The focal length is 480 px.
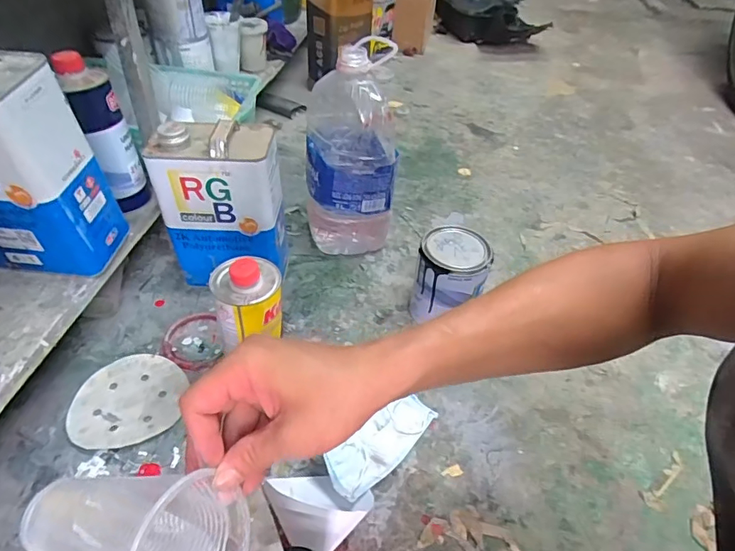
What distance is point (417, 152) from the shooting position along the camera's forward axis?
114.2 centimetres

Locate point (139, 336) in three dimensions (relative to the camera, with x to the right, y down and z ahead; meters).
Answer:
(-0.335, 0.090, 0.699)

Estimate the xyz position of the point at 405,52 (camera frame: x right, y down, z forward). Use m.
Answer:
(0.129, -0.759, 1.614)

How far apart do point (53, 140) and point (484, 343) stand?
1.644ft

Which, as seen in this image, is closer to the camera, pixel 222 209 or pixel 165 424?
pixel 165 424

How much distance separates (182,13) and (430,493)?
2.893 feet

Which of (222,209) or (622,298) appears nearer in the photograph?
(622,298)

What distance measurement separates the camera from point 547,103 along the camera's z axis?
144.4 cm

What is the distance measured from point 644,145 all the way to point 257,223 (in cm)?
108.7

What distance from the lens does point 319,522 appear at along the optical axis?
455mm

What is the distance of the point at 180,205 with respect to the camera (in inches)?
26.28

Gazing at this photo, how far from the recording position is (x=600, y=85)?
1.563 meters

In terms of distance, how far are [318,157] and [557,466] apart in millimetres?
551

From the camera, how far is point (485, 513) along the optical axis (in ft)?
1.782

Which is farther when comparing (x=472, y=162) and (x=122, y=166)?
(x=472, y=162)

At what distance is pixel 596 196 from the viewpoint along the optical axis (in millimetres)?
1038

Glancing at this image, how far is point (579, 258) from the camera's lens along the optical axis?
1.150ft

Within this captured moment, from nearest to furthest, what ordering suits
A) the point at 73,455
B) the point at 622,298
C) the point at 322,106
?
the point at 622,298, the point at 73,455, the point at 322,106

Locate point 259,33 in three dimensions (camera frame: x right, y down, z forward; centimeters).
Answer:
(-23.8, -53.1, 104.2)

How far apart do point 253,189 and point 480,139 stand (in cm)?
74.6

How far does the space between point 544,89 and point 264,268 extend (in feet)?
4.322

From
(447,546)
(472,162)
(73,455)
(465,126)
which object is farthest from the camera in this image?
(465,126)

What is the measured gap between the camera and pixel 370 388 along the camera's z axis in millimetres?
288
